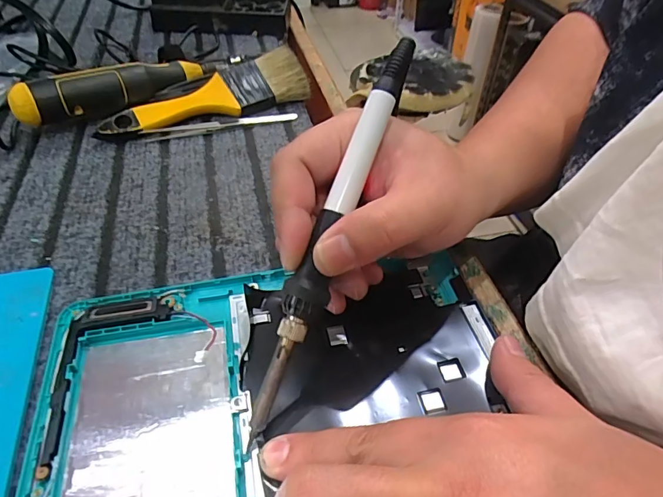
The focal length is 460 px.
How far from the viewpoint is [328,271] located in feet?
0.663

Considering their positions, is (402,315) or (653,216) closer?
(653,216)

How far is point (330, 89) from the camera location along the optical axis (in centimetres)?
46.7

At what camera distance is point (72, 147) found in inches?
15.08

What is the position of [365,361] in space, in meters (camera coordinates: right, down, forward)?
(0.018, 0.059, 0.242)

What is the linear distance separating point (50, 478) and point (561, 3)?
1579 mm

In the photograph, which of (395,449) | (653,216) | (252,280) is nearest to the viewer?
(395,449)

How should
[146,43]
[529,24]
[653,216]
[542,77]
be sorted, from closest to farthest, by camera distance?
1. [653,216]
2. [542,77]
3. [146,43]
4. [529,24]

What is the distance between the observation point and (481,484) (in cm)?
13.4

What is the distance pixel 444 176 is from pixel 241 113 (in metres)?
0.248

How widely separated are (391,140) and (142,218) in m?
0.190

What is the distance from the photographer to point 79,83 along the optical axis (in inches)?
15.13

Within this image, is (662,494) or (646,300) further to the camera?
(646,300)

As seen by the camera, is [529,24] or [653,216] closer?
[653,216]

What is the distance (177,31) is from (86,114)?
0.709ft

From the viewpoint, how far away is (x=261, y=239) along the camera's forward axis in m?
0.308

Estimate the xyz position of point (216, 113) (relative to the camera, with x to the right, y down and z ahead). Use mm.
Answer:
(-103, -122, 412)

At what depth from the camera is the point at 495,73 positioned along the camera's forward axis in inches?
59.59

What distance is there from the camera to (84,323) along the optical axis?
24.5 centimetres

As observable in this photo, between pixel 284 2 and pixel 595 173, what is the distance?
49.3 cm

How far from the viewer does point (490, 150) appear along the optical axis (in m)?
0.275

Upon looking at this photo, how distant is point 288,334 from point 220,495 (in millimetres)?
73

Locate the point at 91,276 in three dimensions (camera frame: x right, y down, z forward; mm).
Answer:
(-147, 17, 282)
